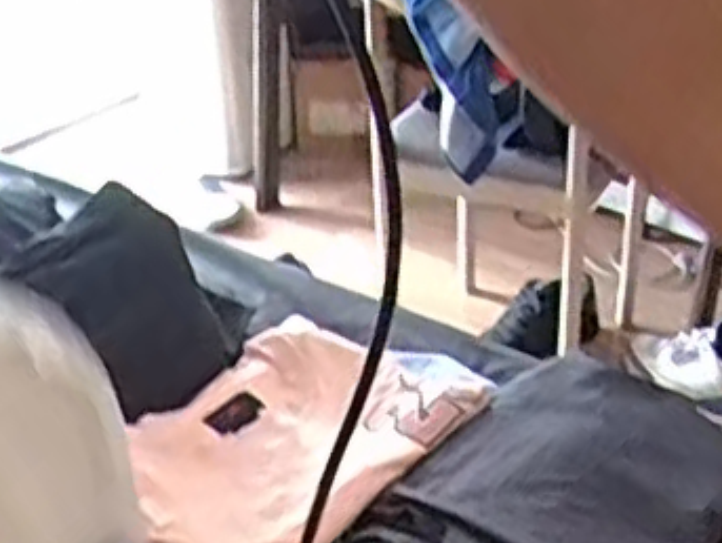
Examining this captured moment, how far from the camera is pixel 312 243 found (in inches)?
93.84

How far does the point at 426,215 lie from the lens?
7.431 feet

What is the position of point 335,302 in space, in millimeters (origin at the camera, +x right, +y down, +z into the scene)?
(-30, 38, 1462)

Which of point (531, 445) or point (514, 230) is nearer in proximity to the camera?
point (531, 445)

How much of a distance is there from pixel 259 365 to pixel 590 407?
1.153 ft

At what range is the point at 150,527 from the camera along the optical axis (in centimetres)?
103.2

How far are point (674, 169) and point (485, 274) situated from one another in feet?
6.45

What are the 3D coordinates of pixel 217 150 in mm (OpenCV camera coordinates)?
(-309, -260, 2631)

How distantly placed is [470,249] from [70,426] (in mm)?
1685

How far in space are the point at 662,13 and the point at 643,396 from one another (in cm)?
80.2

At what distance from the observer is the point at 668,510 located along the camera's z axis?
0.97m

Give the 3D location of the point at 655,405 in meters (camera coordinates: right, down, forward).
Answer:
(0.269, 0.122, 1.079)

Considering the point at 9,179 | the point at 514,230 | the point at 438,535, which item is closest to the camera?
the point at 438,535

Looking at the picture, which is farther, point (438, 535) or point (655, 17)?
point (438, 535)

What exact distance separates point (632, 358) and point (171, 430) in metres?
1.06

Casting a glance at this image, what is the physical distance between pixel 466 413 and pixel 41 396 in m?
0.56

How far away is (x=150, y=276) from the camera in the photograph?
1.27 meters

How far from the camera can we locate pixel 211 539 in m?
1.02

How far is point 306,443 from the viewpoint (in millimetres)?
1118

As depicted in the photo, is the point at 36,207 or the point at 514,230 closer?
the point at 36,207

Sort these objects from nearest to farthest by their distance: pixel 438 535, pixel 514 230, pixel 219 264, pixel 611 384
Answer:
pixel 438 535
pixel 611 384
pixel 219 264
pixel 514 230

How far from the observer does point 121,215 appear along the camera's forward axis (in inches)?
50.85

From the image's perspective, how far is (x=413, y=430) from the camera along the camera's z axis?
110.2cm
